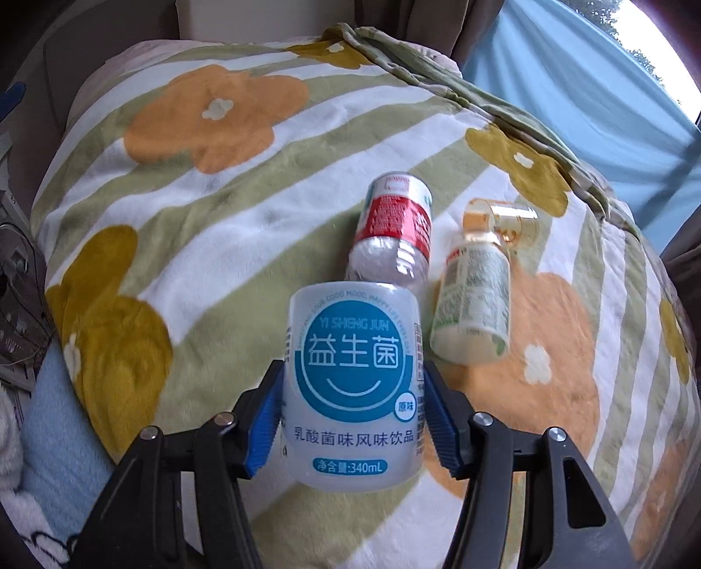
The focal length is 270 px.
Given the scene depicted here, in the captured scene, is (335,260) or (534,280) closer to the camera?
(335,260)

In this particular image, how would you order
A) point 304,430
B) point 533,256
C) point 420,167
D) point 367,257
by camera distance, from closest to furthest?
point 304,430 < point 367,257 < point 533,256 < point 420,167

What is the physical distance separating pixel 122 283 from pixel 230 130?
0.26 m

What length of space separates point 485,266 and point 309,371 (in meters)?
0.16

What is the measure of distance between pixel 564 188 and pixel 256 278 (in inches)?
21.64

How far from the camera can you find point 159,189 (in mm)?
246

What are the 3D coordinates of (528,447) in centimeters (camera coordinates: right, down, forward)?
(5.5, 4.7, 6.1)

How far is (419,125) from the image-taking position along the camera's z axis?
370 mm

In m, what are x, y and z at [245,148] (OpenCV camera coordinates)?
(-0.139, -0.196, 0.294)

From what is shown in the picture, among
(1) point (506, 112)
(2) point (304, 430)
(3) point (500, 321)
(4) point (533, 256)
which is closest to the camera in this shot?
(2) point (304, 430)

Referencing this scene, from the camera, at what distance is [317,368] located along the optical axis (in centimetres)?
8.7

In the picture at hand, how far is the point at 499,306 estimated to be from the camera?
0.17 metres

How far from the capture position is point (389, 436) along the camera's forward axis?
0.08m

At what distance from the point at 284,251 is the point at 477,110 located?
0.57 metres

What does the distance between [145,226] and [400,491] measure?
0.33m

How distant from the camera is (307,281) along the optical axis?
22.2 cm

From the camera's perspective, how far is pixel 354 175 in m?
0.30

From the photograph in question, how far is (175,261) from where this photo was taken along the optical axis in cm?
19.9

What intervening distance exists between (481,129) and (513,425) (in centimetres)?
51.5

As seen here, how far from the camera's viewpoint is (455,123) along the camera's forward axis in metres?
0.40

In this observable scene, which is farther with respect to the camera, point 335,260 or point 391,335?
point 335,260

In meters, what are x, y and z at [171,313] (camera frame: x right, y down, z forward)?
(-0.146, 0.013, 0.183)

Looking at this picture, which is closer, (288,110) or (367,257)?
(367,257)
